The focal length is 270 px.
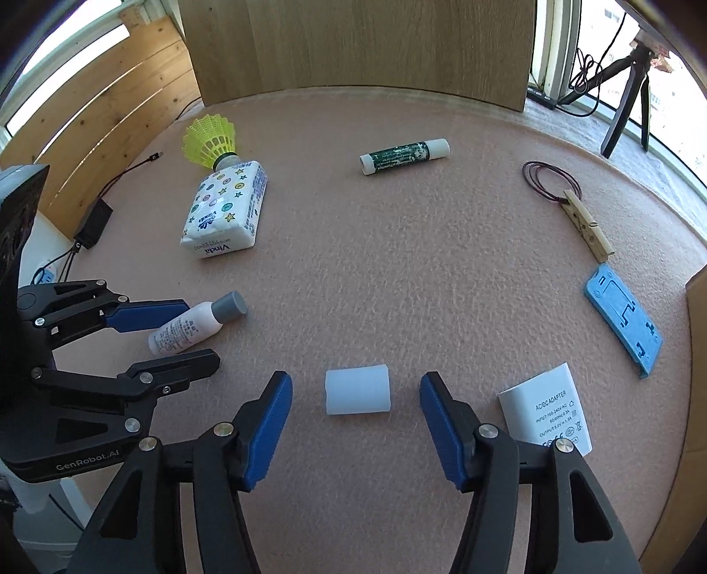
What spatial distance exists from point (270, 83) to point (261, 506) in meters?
0.503

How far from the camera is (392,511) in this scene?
3.94 inches

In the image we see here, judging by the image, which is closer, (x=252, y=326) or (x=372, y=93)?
(x=252, y=326)

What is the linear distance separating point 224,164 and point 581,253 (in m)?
0.289

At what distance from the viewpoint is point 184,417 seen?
134 millimetres

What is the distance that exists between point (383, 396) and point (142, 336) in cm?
18.5

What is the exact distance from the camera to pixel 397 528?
9.5cm

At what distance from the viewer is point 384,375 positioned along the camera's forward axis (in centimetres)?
11.8

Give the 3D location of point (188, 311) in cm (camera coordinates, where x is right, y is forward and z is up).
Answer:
(-10.0, 14.2, -0.3)

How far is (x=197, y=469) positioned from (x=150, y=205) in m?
0.320

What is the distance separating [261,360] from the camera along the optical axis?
0.141m

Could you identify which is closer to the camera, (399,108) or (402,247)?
(402,247)

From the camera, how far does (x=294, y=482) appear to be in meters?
0.112

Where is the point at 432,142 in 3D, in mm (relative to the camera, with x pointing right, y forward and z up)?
(59, 174, 124)

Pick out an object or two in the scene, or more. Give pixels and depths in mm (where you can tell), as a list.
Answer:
- bottle [190,329]: 139 mm
- blue holder [623,322]
- small white cap [358,390]: 116 mm
- white adapter [546,411]: 87 mm

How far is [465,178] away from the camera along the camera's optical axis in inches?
6.82

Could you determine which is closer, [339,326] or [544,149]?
[339,326]

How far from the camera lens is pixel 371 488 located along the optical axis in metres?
0.106
